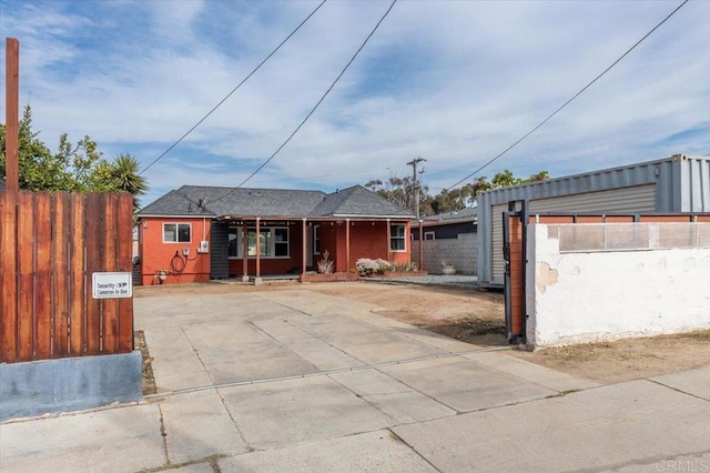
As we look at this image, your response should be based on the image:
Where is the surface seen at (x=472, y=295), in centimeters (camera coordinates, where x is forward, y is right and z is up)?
(1398, 335, -170)

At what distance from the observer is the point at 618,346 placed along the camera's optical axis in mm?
7121

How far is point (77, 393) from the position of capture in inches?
189

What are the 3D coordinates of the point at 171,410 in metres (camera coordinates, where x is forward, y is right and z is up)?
(4.82, -1.82, -1.72)

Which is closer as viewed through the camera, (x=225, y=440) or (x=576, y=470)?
(x=576, y=470)

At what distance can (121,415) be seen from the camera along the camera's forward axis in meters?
4.68

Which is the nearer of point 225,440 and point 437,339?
point 225,440

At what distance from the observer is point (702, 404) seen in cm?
470

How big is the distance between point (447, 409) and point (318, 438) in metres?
1.36

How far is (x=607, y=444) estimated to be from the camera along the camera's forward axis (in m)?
3.86

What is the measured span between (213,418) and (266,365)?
6.19ft

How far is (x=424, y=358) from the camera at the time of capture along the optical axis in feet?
22.2

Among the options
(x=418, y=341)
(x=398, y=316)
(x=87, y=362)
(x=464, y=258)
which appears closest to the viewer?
(x=87, y=362)

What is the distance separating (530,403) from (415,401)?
3.73 ft

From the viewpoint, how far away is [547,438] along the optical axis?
13.1ft

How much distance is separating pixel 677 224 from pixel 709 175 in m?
3.02

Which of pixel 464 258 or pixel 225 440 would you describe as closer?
pixel 225 440

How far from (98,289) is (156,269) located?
16602mm

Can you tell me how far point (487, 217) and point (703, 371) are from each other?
999cm

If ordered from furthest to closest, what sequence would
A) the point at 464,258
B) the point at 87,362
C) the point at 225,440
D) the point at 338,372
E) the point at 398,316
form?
the point at 464,258, the point at 398,316, the point at 338,372, the point at 87,362, the point at 225,440

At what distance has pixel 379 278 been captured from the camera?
2083 cm

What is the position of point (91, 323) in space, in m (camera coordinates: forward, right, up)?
(4.91, -2.65, -0.88)

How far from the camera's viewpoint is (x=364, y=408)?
4809 mm
